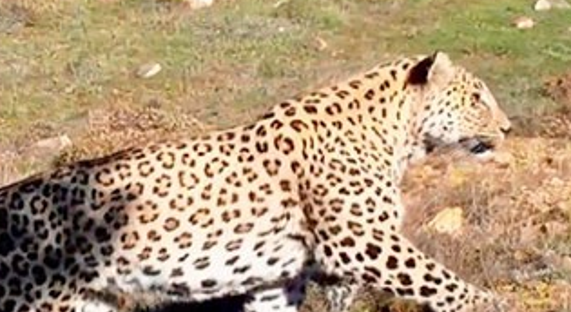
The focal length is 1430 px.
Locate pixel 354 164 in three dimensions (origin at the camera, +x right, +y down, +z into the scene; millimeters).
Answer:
(378, 45, 7947)

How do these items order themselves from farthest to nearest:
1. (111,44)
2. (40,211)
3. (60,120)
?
(111,44) > (60,120) > (40,211)

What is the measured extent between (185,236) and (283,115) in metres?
1.01

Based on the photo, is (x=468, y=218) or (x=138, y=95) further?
(x=138, y=95)

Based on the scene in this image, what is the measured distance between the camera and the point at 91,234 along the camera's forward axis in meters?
7.35

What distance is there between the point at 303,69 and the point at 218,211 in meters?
15.1

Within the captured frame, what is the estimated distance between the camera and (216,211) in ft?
24.7

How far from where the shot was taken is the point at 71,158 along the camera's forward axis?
1683cm

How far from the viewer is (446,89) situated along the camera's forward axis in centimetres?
848

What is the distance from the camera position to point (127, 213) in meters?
7.42

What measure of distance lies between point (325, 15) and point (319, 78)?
4998mm

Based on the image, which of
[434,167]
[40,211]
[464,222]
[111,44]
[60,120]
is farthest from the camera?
[111,44]

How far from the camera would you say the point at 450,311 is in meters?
7.99

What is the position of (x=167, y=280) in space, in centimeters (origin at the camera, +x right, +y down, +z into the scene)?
(-62, 65, 752)

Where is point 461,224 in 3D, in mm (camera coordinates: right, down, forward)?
(1417, 549, 11701)

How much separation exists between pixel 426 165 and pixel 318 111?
21.4 feet

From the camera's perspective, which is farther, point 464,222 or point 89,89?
point 89,89

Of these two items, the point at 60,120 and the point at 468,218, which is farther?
the point at 60,120

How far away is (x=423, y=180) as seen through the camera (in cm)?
1406

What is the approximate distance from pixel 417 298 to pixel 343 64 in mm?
15223

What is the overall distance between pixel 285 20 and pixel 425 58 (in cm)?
1780

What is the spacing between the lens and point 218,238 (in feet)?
24.7

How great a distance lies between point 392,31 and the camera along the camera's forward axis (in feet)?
85.0
